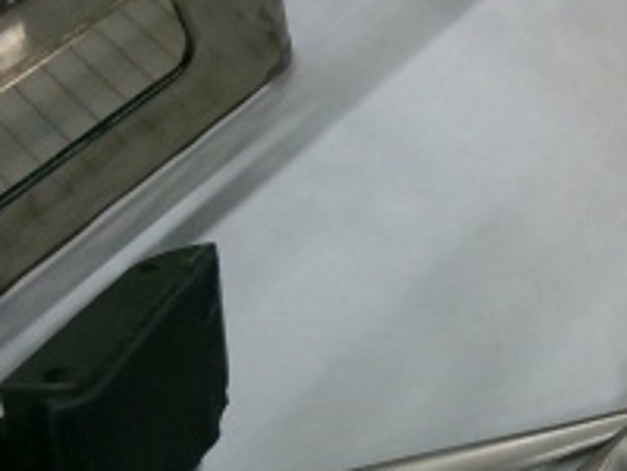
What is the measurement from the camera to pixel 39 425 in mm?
68

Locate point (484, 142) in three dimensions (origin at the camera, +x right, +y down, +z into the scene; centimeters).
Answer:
(5.2, -2.8, 20.2)

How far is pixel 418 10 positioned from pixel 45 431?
193 mm

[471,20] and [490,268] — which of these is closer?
[490,268]

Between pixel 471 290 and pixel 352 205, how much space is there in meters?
0.042

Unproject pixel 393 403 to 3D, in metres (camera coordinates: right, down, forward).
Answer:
(0.021, 0.043, 0.173)

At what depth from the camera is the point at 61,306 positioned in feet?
0.642

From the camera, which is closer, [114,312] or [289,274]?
[114,312]

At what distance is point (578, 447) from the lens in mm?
161

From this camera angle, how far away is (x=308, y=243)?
195 millimetres

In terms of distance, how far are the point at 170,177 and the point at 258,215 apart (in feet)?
0.096

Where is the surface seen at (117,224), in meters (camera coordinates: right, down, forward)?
(-0.054, -0.003, 0.204)

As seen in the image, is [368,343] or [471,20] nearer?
[368,343]

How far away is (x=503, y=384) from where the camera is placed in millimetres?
171

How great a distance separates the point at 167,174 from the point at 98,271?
0.111 ft

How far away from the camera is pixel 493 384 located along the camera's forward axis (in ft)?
0.563

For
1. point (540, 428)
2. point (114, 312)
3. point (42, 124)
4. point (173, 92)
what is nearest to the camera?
point (114, 312)

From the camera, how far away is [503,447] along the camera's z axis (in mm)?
164

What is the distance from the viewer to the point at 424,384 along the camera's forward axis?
6.85 inches

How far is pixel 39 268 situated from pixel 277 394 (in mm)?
76

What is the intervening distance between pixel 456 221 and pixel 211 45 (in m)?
0.082

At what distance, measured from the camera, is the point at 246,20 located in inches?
7.45

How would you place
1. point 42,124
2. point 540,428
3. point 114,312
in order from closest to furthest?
point 114,312, point 540,428, point 42,124
